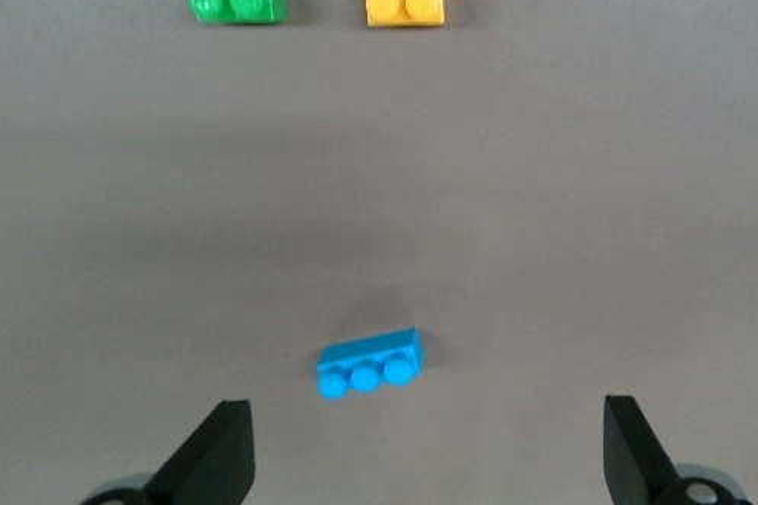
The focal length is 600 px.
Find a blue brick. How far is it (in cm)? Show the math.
Location: (360, 364)
Endpoints: (319, 375), (424, 353)
Span in the image = √((424 − 319)² + (375 − 353)²) = 107 px
Actual span ≈ 10.0 cm
Distance = focal length × actual span / span in the image = 600 × 10.0 / 107 = 56.1 cm
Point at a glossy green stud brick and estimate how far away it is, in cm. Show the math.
Location: (221, 2)
Endpoints: (189, 2), (285, 2)
Span in the image = 285 − 189 = 96 px
Actual span ≈ 7.5 cm
Distance = focal length × actual span / span in the image = 600 × 7.5 / 96 = 46.9 cm
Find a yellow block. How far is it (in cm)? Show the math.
Location: (394, 5)
Endpoints: (366, 5), (443, 3)
Span in the image = √((443 − 366)² + (5 − 3)²) = 77 px
Actual span ≈ 6.0 cm
Distance = focal length × actual span / span in the image = 600 × 6.0 / 77 = 46.8 cm
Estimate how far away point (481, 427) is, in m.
0.62
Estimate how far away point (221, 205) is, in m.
0.56
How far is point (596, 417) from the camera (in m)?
0.62
